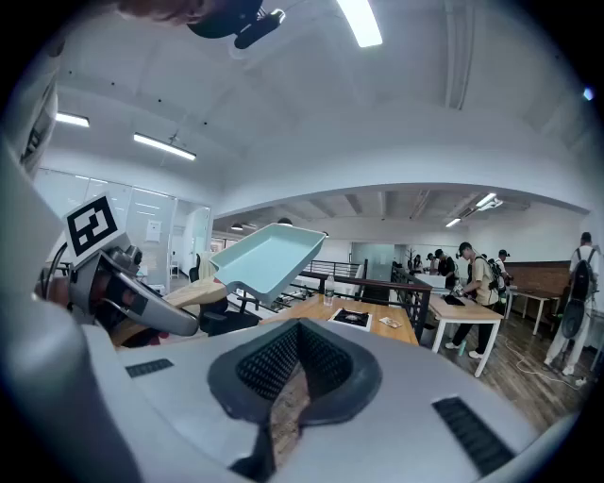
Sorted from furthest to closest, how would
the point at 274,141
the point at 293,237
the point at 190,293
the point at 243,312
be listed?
the point at 274,141 > the point at 243,312 > the point at 293,237 > the point at 190,293

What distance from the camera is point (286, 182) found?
2.262 m

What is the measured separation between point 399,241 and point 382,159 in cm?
509.4

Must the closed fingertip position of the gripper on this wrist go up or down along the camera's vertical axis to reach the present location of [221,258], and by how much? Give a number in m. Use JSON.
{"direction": "up", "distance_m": 0.029}

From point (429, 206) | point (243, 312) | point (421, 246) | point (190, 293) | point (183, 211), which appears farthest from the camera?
point (421, 246)

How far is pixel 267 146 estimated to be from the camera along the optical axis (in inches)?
104.51

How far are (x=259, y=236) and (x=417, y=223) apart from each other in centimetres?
688.6

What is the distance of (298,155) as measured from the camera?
2208 mm

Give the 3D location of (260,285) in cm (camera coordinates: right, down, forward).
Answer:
(-6.9, 6.5, 22.5)

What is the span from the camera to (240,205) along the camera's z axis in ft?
9.460

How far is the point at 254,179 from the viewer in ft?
9.044

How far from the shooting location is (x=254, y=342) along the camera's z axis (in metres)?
0.065

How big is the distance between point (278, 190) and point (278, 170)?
1.456 feet

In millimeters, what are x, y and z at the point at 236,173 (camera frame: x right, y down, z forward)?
(-1669, -1864, 3204)

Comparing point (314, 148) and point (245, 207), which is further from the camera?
point (245, 207)

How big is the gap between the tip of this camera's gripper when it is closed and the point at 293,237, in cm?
24.7

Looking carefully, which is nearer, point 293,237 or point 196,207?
point 293,237

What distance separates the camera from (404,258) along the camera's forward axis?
5486mm

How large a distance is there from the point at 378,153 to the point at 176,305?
2213 mm

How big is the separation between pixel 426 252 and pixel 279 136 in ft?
21.468

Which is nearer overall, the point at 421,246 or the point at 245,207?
the point at 245,207

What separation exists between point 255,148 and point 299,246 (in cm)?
352.6

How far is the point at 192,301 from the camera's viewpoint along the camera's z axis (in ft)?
0.472

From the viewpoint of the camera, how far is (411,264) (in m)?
3.723

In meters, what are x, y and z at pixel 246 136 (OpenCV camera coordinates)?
(-1.143, -2.282, 2.410)

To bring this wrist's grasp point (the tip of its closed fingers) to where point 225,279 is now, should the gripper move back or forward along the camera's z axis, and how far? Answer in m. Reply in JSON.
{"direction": "forward", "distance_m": 0.089}

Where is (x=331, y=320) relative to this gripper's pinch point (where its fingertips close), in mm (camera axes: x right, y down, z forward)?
(192, 407, 708)
